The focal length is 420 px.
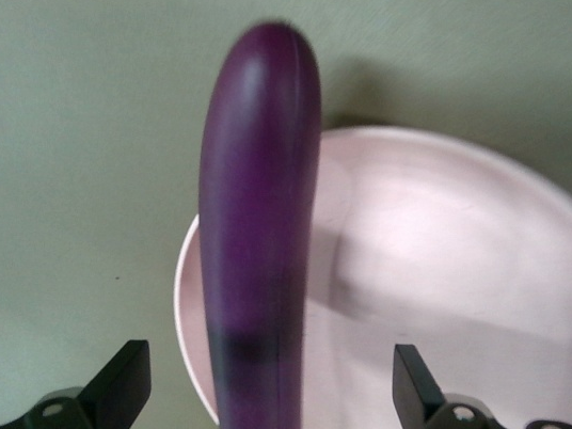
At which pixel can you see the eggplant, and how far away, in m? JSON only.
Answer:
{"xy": [257, 260], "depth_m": 0.129}

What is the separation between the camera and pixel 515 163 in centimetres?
15.1

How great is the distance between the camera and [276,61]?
0.109 meters

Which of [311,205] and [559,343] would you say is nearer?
[311,205]

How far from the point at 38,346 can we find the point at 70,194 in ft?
0.459

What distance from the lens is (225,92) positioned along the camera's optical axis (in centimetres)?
11.6

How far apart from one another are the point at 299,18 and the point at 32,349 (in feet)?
1.024

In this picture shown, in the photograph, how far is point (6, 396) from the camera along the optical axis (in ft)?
1.179

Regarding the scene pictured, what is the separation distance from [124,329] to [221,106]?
205mm

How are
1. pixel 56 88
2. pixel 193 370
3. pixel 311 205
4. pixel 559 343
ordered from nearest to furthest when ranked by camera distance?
pixel 311 205
pixel 559 343
pixel 193 370
pixel 56 88

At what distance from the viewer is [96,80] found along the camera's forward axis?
8.68 inches

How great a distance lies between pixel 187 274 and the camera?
194mm

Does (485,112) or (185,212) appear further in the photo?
(185,212)

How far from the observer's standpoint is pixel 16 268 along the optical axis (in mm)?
299

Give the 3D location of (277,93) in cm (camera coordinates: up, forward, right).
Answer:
(3.2, 11.0, -0.2)

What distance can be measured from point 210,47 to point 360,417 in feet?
0.629

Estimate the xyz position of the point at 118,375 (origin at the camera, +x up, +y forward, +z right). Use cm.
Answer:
(-4.9, 12.7, -5.1)

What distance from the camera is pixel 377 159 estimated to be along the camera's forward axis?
0.154 metres
